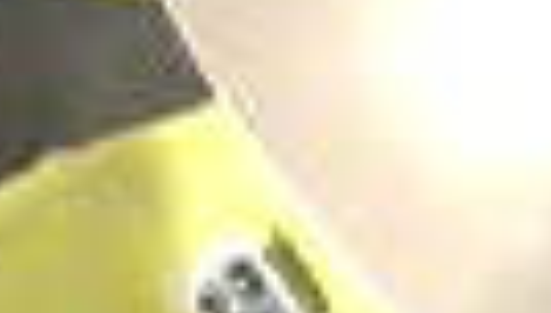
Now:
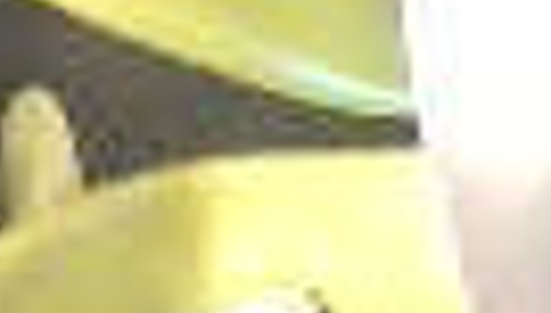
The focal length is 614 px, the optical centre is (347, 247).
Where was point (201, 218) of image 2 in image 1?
[159, 172]
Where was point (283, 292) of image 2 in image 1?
[246, 232]
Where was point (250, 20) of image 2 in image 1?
out of view
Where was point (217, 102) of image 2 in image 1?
hidden
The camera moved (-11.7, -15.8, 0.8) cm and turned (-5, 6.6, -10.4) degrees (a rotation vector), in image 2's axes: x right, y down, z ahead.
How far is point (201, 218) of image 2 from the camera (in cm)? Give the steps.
Match in image 1: (159, 172)
Lens distortion: small
With the camera's turn undone = (159, 172) rotated by (5, -6.6, 10.4) degrees = (98, 71)
Shift in y = 71 - 218 = -147 px
Pixels from centre = 71 - 247 = -176 px
Depth = (focal length * move down - pixels from centre * move ahead) / shift = (614 * (-15.8) - (-176) * 0.8) / (-147) = (-9701.2 - (-140.8)) / (-147) = -9560.4 / (-147) = 65.0 cm
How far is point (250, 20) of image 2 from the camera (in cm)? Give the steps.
Match in image 1: out of view, so can't triangulate
Depth ~ 31.4 cm
